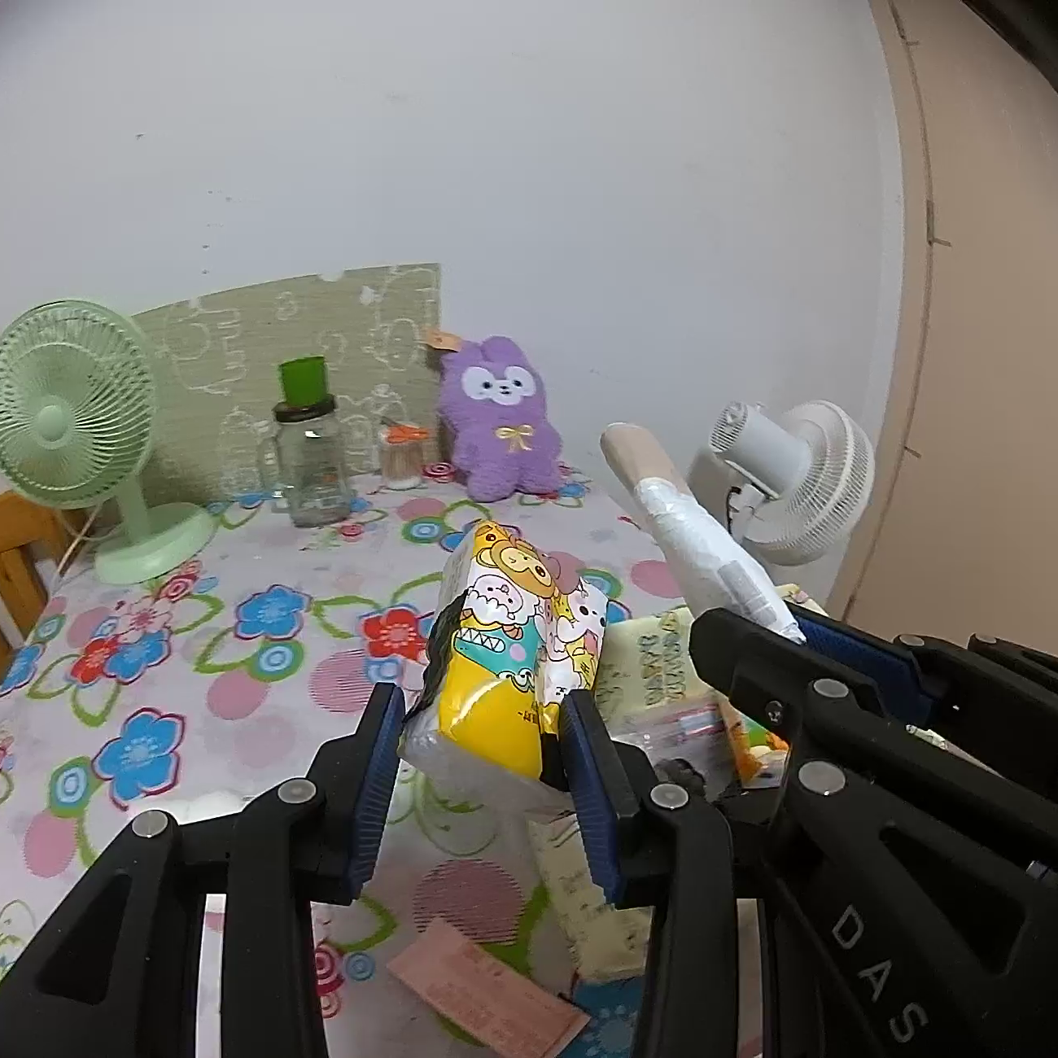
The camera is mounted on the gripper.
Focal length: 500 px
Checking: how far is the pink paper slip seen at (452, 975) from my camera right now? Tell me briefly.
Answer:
About 178mm from the camera.
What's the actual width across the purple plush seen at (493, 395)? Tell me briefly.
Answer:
About 118mm across.
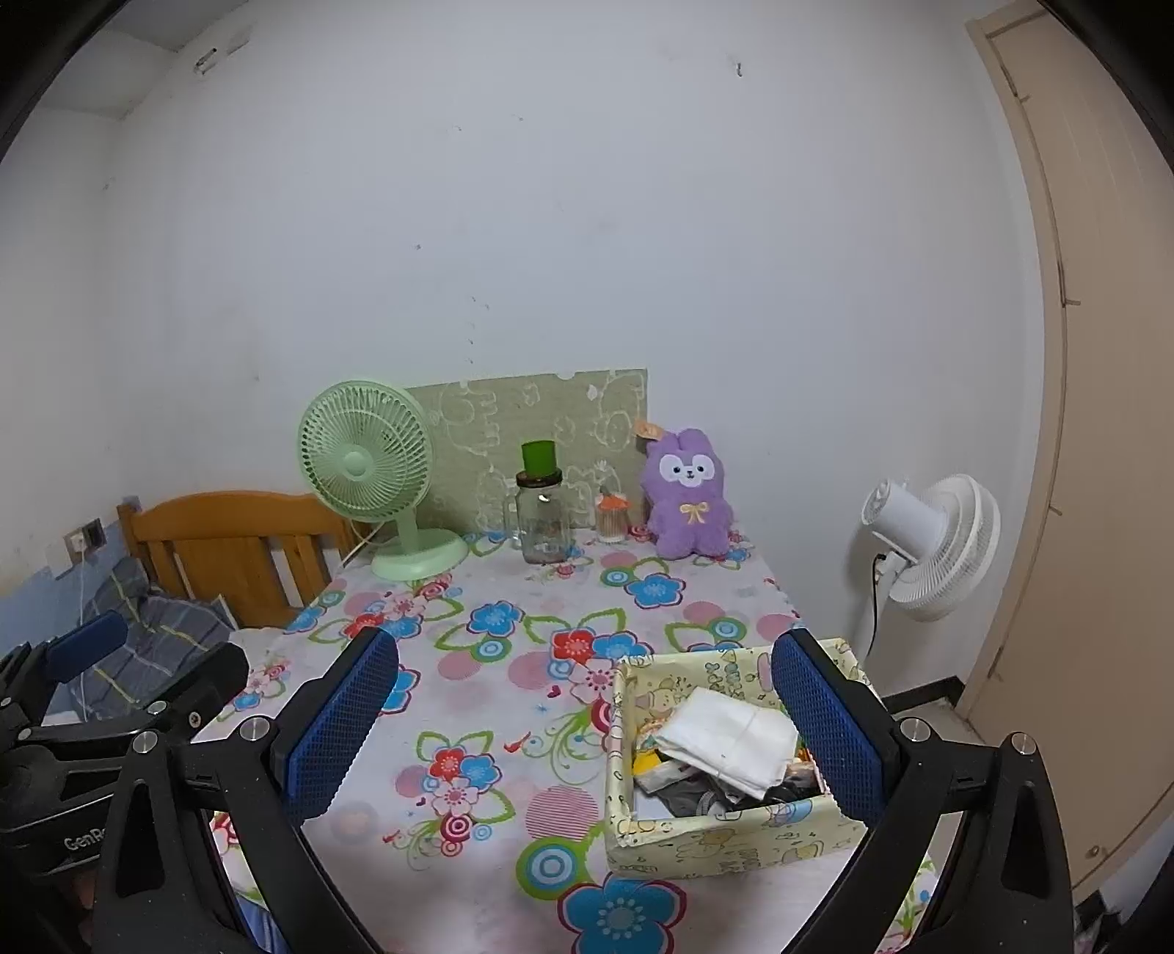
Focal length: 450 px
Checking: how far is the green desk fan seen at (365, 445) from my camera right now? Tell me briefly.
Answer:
About 564mm from the camera.
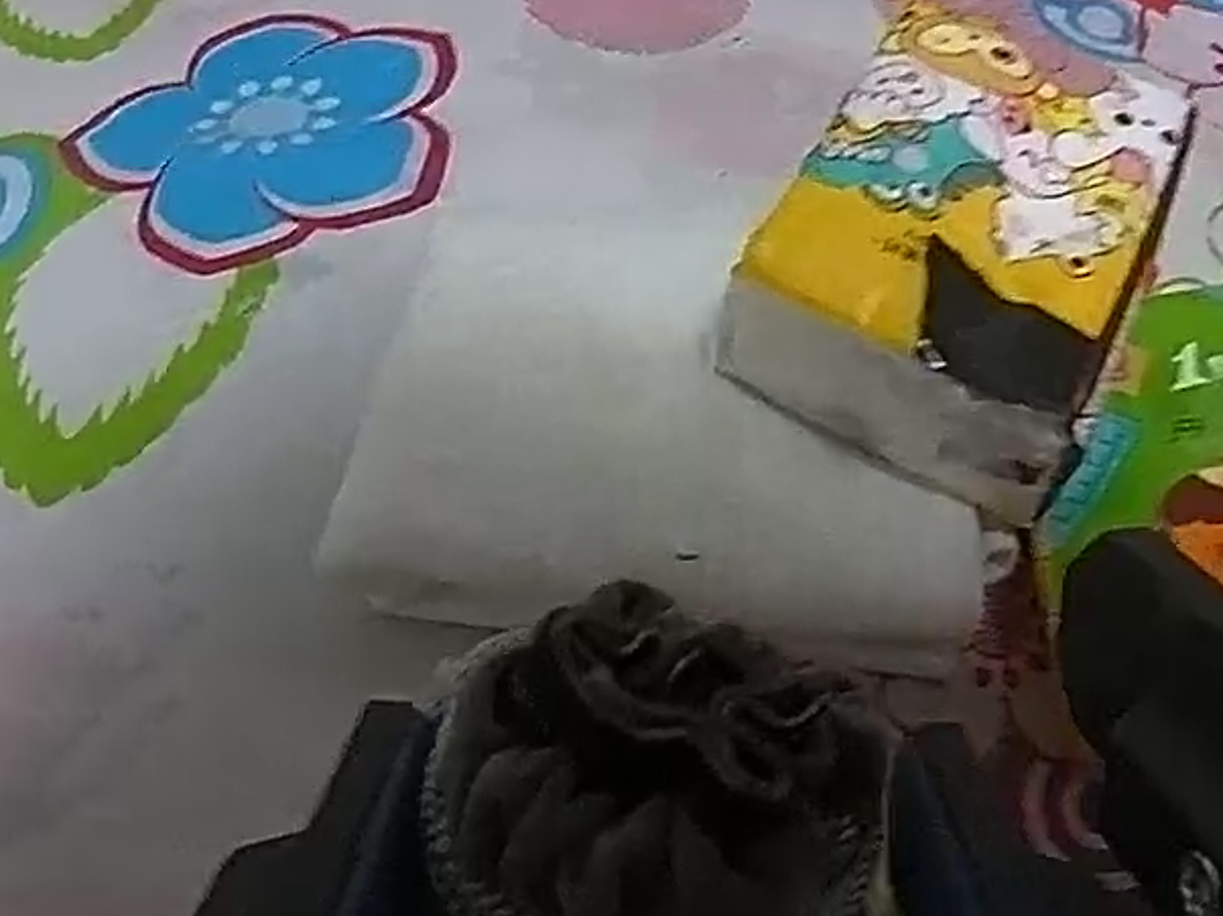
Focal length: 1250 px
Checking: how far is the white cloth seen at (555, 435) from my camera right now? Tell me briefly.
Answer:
About 165mm from the camera.
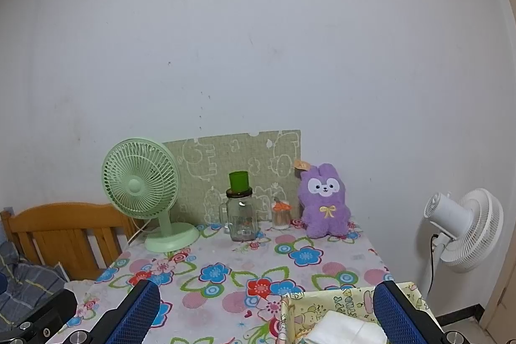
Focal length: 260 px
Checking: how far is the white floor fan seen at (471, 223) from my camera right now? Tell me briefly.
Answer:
About 614mm from the camera.
